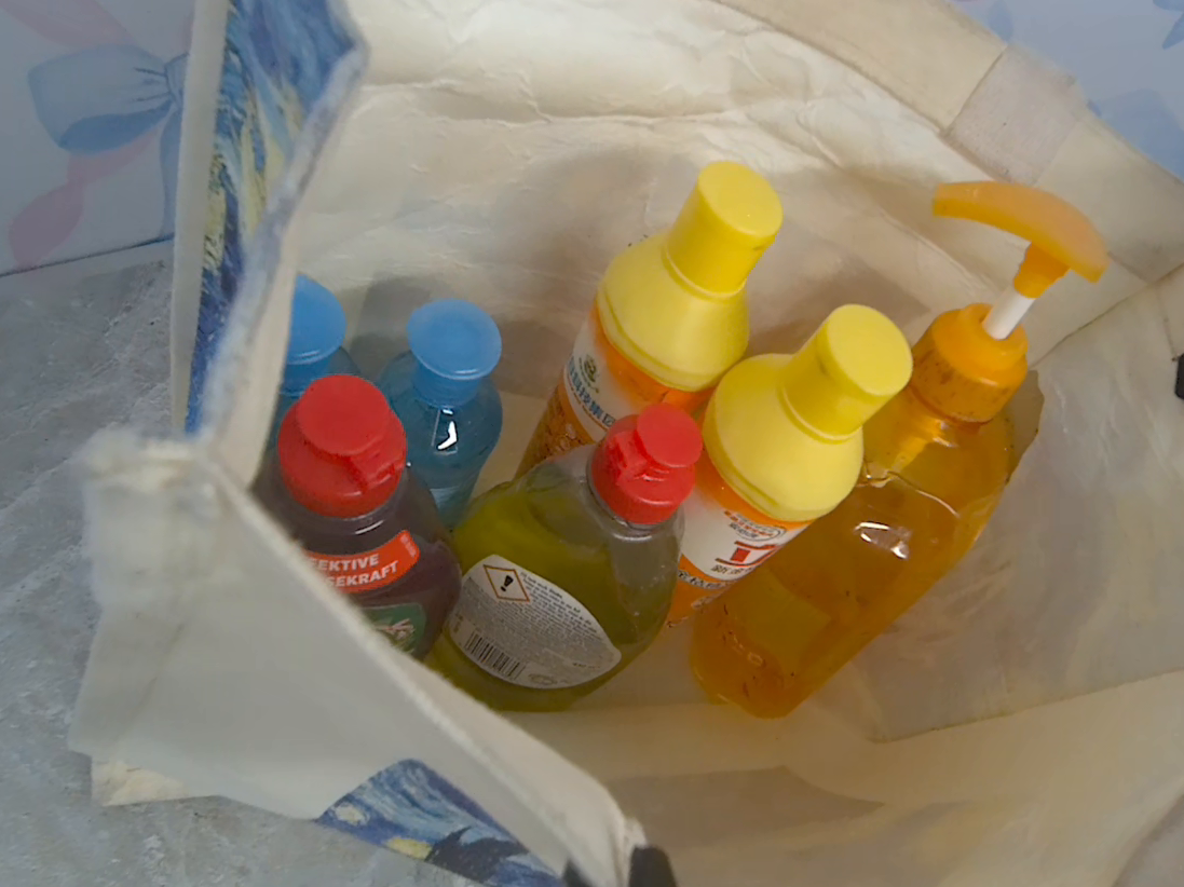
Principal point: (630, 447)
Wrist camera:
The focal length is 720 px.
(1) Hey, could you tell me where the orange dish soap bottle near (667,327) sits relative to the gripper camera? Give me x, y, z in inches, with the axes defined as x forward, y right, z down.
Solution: (9.1, 0.6, -1.7)
